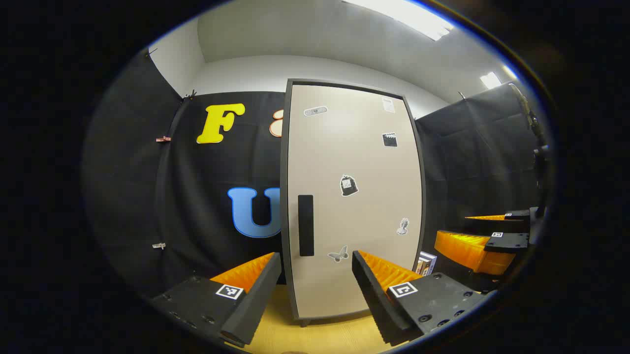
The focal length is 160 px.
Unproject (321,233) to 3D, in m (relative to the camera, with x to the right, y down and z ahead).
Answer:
(0.016, 0.136, 0.326)

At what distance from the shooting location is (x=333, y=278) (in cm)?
31.6

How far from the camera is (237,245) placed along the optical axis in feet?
2.29

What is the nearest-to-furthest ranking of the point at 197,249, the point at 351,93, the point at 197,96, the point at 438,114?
the point at 351,93 → the point at 197,249 → the point at 197,96 → the point at 438,114

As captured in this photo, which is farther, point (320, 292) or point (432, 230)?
point (432, 230)

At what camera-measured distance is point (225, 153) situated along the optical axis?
757 millimetres

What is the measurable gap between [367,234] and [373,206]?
0.08m

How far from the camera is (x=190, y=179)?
0.68 m

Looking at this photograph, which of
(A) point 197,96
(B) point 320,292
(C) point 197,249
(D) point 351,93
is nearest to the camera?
(B) point 320,292

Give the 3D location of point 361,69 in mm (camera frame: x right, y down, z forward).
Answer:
(603, -1614, 1489)

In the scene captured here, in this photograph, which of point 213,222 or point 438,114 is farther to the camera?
point 438,114

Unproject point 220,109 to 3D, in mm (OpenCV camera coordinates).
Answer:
(-592, -501, 772)

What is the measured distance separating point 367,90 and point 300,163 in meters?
0.33

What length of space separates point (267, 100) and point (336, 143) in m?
0.81

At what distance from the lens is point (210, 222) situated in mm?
683

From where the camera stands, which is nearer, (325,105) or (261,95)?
(325,105)

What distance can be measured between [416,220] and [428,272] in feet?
1.47

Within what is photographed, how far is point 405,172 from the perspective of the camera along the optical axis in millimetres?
352

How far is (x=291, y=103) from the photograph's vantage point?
359 mm

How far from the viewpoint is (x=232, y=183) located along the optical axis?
742mm

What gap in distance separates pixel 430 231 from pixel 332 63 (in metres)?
2.27

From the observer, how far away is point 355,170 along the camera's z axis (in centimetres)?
34.6

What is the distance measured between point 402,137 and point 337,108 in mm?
195
